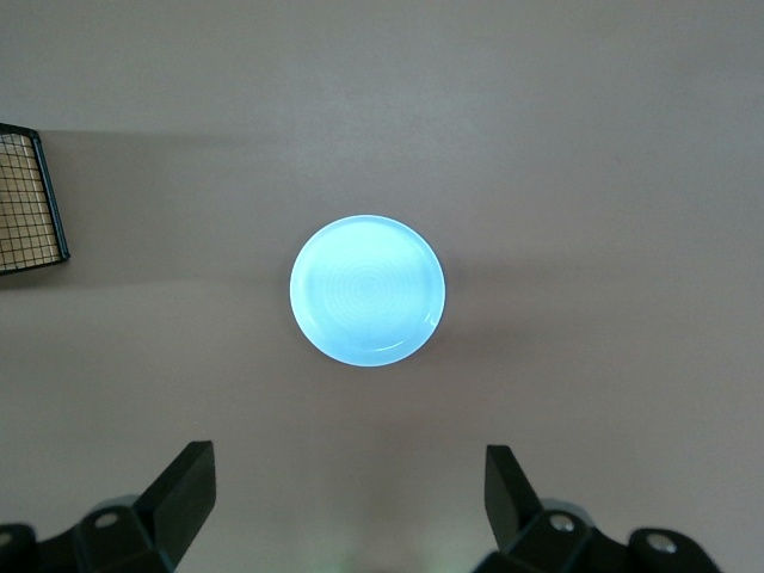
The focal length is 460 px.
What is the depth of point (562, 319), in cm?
56.6
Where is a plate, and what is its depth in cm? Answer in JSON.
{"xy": [367, 285], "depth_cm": 56.2}
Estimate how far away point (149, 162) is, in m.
0.542
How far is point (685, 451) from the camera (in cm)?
59.9
